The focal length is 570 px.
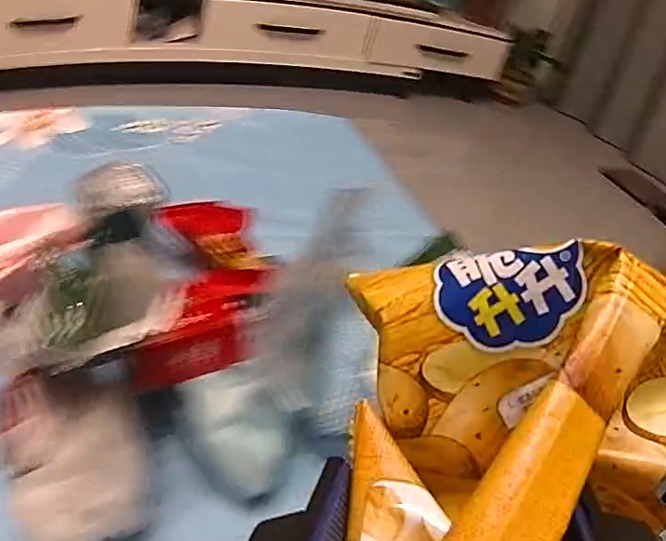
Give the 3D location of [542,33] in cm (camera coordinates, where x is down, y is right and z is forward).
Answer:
(-115.9, 94.2, 244.1)

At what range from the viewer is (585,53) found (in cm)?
249.1

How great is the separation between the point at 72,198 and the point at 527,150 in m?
1.893

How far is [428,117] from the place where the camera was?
6.761ft

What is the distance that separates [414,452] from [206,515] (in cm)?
16.2

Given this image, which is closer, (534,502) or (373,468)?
(534,502)

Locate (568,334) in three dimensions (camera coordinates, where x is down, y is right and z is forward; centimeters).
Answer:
(1.4, 5.1, 11.7)

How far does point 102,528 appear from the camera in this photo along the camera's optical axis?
0.206 meters

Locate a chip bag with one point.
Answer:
(521, 400)

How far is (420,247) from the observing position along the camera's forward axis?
46.7 cm

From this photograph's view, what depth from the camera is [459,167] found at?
173.6 cm

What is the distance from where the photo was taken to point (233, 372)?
0.885 feet

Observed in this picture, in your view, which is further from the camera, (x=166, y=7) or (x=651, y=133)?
(x=651, y=133)

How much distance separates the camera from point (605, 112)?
7.992 feet

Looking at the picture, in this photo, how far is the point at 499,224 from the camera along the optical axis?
4.828ft

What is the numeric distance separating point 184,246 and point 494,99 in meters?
2.424

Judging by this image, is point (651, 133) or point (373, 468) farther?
point (651, 133)

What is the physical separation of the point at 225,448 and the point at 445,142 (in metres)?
1.759
